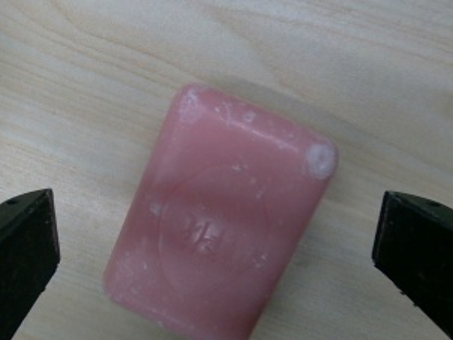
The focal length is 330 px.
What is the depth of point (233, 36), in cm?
11.8
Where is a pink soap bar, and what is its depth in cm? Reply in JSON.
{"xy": [241, 168], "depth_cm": 9.4}
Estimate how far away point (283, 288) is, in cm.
12.9
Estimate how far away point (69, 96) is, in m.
0.128
